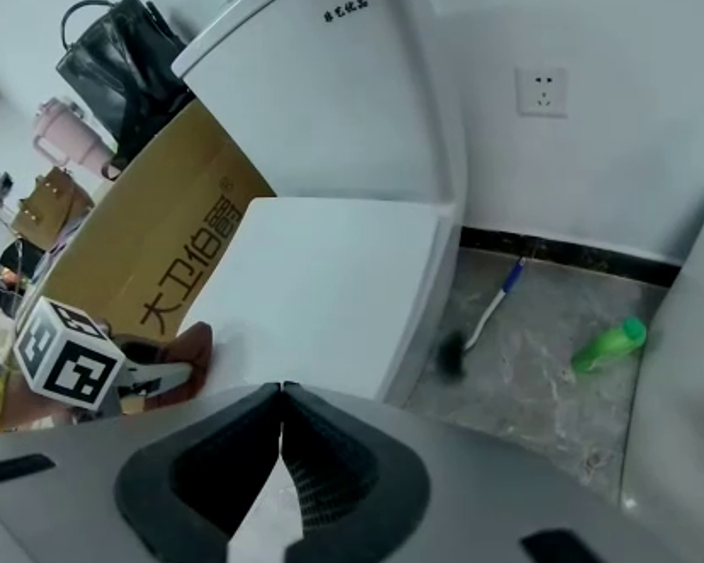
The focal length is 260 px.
Query: Quick one: depth of the point at (490, 60), in centimetres? Reply in plain English.
Result: Judging by eye, the point at (490, 60) is 30.3 cm from the camera.
Query: Check which of the point at (259, 242) and the point at (410, 51) is farther from the camera. Reply in plain English.
Result: Of the point at (259, 242) and the point at (410, 51), the camera is farther from the point at (259, 242).
Query: Range to the point at (325, 424), in centimetres? Reply in plain English.
Result: Judging by eye, the point at (325, 424) is 8.2 cm from the camera.
Query: The point at (444, 247) — depth, in centimetres? Reply in plain English.
Result: The image puts the point at (444, 247) at a depth of 32.5 cm.
